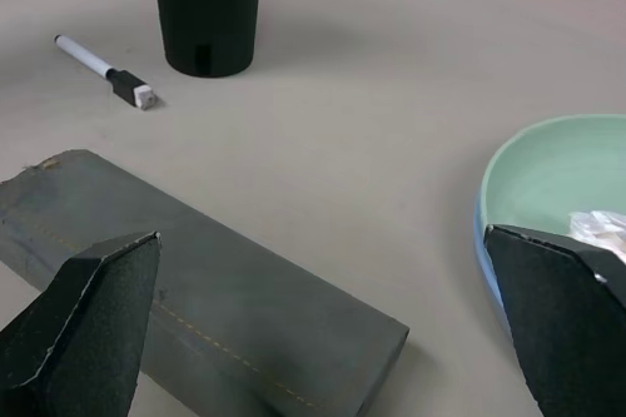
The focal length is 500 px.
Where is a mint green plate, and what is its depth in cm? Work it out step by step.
Location: (566, 165)
Endpoints: (576, 115), (576, 211)
Size in pixels = 211 - 115 = 96 px
Physical size ~ 4.6 cm
Distance = focal length * physical size / size in pixels = 500 * 4.6 / 96 = 24.0 cm
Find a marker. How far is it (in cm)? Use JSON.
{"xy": [127, 84], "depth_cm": 28.5}
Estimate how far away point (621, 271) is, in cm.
7.2
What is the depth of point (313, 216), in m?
0.221
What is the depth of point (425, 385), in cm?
16.1
